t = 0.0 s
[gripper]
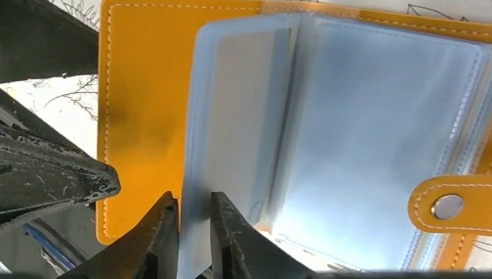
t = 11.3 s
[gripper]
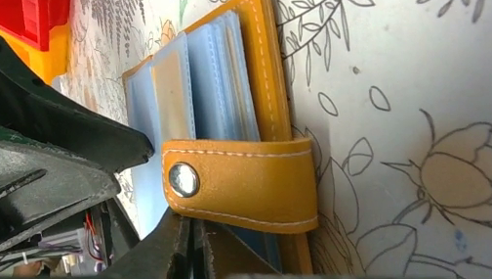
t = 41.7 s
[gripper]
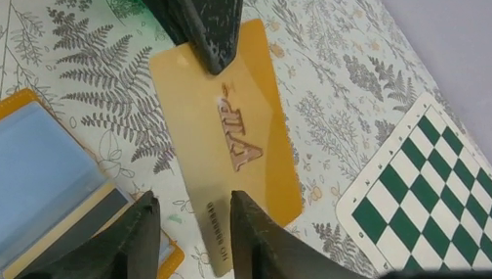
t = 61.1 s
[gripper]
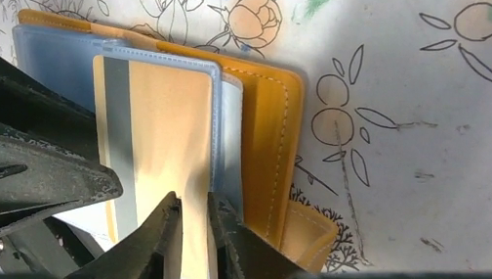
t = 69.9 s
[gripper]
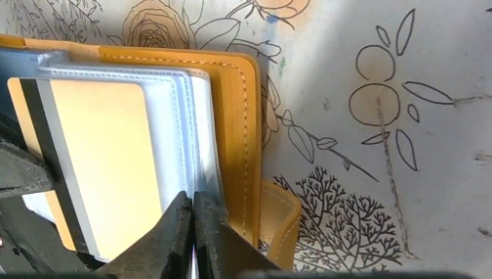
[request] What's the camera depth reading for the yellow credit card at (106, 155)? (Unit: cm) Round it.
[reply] 15
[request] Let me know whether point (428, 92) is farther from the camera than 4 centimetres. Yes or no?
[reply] yes
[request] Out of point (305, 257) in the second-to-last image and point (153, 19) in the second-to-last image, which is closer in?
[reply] point (305, 257) in the second-to-last image
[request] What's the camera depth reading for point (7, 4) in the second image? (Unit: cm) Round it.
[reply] 42
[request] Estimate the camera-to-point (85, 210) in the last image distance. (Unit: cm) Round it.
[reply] 17
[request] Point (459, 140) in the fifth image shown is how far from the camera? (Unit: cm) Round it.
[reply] 10
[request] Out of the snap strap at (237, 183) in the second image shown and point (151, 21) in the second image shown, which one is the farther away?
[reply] point (151, 21) in the second image shown
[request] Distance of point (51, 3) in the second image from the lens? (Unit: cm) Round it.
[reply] 38
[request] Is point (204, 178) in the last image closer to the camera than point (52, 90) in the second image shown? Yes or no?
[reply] yes
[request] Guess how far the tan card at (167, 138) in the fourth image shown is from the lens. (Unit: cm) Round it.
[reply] 15
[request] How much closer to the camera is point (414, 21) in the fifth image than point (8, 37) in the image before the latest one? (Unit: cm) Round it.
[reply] 13
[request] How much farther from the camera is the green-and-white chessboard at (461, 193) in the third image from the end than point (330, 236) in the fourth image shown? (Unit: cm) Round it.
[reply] 43
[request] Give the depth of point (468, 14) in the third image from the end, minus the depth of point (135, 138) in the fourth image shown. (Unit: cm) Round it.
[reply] 49
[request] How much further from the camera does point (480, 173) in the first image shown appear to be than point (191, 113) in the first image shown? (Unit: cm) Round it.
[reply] 3
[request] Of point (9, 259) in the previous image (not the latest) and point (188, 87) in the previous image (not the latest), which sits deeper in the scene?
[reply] point (9, 259) in the previous image (not the latest)
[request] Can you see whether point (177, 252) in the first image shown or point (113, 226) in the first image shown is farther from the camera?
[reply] point (113, 226) in the first image shown
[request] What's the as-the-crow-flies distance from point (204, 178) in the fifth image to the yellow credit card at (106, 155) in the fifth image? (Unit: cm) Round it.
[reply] 4
